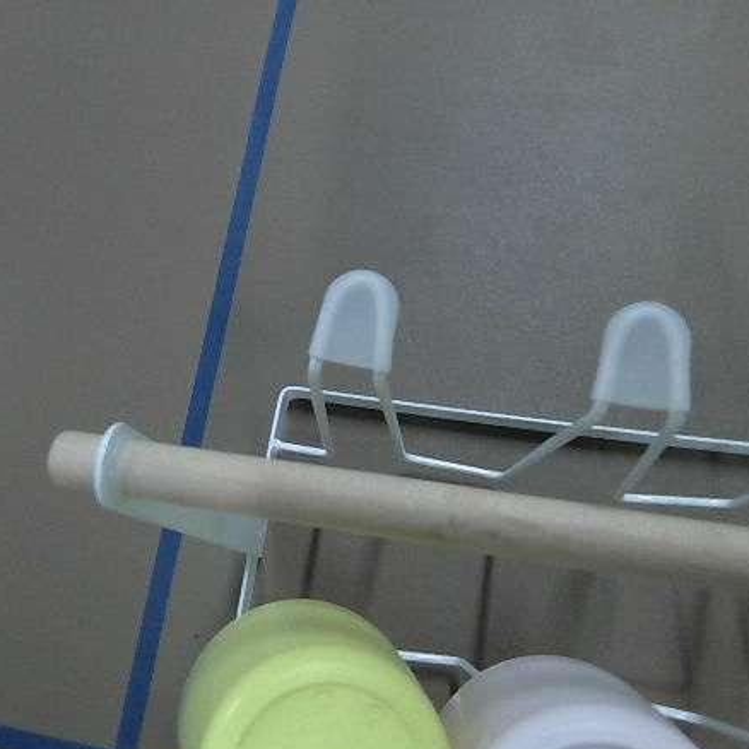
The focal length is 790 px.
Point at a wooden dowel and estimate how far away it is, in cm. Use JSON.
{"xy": [467, 513], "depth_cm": 16.2}
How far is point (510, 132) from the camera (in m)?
0.376
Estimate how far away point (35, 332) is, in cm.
39.3
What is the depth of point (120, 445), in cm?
18.0
